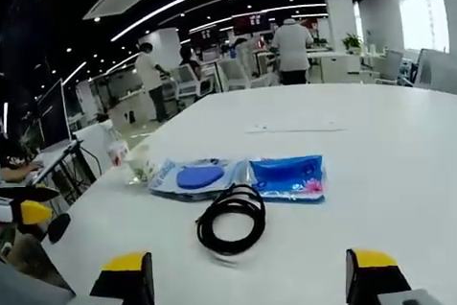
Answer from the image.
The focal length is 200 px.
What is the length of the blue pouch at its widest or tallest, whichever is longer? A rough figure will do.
0.13 meters

